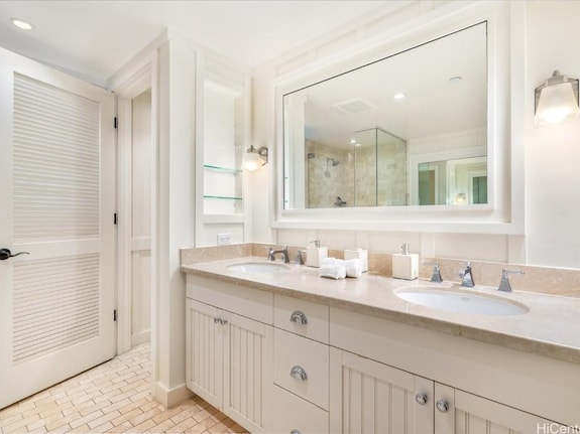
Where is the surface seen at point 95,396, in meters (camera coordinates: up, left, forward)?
(-1.15, 1.25, 1.93)

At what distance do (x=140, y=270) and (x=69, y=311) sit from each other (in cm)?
59

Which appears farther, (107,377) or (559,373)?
(107,377)

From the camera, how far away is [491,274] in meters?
1.25

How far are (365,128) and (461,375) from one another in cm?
137

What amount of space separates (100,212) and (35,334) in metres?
0.89

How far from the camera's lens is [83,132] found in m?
2.20

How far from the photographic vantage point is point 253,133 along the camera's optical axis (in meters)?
2.32

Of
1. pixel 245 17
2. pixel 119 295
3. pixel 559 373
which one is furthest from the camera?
pixel 119 295

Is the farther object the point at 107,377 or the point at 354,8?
the point at 107,377

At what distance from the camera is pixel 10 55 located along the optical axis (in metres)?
1.85

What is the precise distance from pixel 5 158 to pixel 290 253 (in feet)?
5.99

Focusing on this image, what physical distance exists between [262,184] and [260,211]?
0.21m

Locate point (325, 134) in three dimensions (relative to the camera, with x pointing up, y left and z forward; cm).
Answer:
(56, -24, 198)

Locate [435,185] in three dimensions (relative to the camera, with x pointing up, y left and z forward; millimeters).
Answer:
(158, -733, 1464)

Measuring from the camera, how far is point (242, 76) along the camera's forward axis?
2.24m

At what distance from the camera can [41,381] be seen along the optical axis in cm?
198

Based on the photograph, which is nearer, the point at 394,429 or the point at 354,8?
the point at 394,429

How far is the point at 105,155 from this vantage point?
2.32 meters

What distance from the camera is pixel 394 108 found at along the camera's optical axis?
1.65 meters

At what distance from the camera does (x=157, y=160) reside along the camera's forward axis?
1873 millimetres

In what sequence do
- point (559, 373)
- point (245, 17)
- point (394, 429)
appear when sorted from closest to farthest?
point (559, 373)
point (394, 429)
point (245, 17)

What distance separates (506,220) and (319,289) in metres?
0.86
